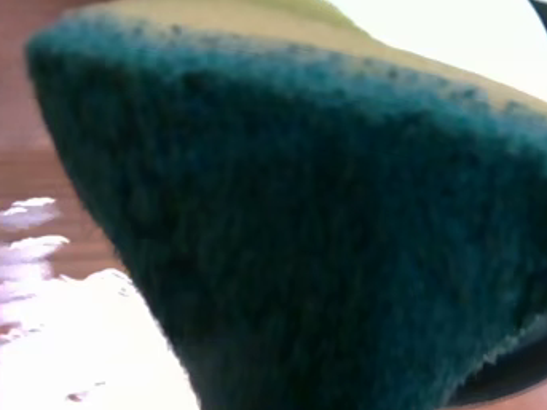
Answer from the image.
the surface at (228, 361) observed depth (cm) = 6.7
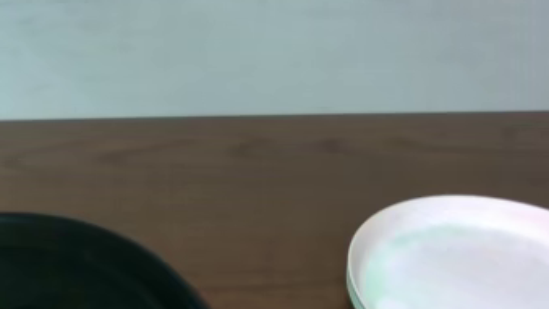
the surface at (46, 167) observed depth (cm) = 49.6
